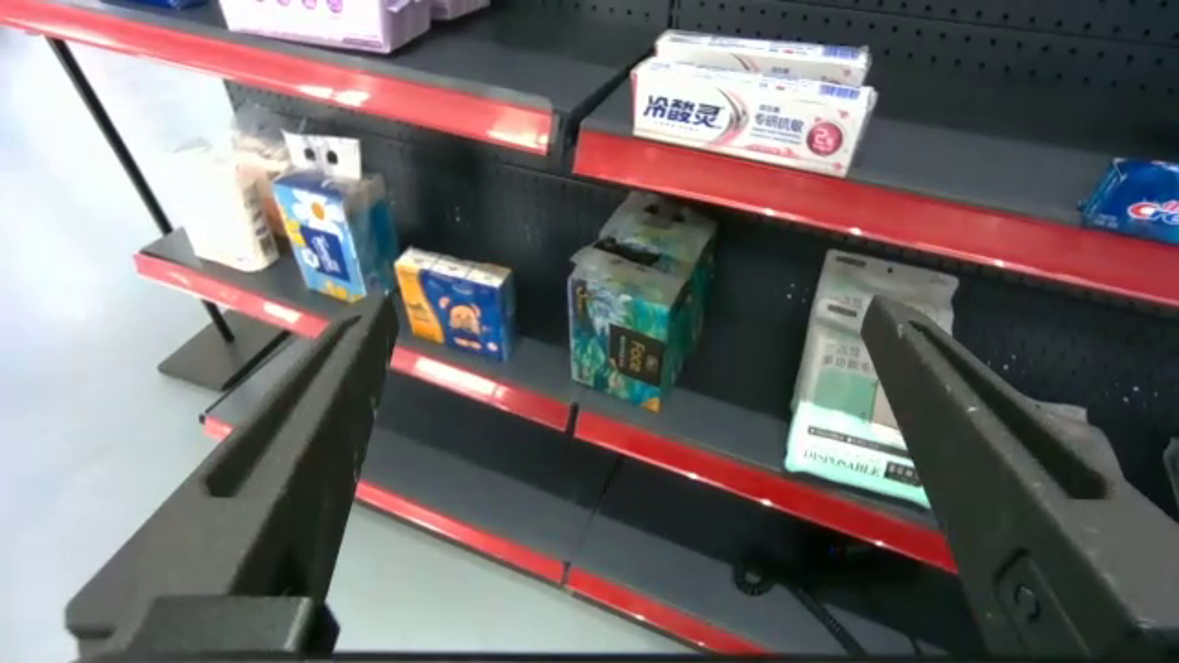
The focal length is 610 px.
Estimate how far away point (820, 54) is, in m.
0.529
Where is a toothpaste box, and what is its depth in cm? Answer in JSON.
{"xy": [780, 120], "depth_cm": 48.4}
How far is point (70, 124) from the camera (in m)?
2.344
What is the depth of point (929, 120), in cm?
57.0
